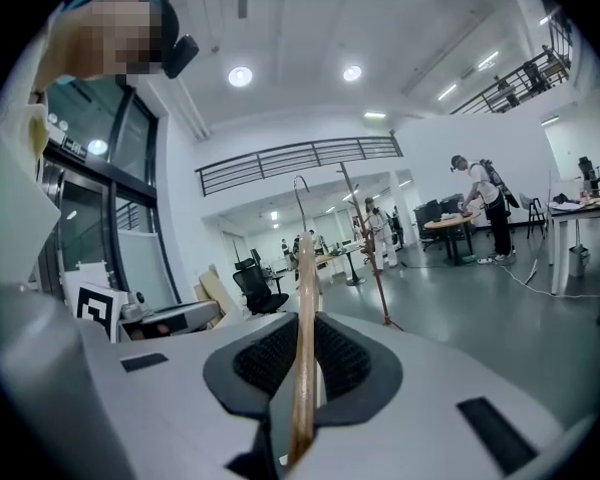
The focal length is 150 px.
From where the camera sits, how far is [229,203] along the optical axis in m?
3.46

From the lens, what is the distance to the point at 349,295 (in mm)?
2635

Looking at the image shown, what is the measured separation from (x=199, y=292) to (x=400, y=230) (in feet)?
18.98

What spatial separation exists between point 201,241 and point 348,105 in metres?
6.36

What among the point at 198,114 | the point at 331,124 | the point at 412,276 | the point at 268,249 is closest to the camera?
the point at 412,276

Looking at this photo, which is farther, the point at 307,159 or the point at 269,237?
the point at 269,237

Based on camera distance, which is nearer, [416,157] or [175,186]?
[175,186]

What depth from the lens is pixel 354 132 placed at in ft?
14.46

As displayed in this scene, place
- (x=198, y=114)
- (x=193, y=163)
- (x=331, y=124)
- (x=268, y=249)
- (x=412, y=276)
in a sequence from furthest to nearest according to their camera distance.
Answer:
(x=268, y=249)
(x=331, y=124)
(x=193, y=163)
(x=198, y=114)
(x=412, y=276)

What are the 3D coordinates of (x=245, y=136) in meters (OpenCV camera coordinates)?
(-1.615, -3.007, 3.782)

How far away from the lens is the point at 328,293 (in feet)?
10.19

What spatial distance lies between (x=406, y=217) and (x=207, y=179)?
6027 mm

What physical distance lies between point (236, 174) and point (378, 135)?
17.598ft

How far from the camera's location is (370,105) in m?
4.35

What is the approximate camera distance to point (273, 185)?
3627mm

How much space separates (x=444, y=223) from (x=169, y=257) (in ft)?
15.07

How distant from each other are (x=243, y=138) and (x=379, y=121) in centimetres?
550.5

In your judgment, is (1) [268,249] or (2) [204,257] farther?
(1) [268,249]

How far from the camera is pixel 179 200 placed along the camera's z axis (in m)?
2.49

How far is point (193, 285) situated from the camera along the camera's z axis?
227.0 centimetres

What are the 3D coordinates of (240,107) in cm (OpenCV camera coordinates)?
(-173.6, -373.1, 335.1)

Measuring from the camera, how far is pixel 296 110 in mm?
3992

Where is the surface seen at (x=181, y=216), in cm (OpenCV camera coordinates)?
(-226.4, -44.0, 247.2)
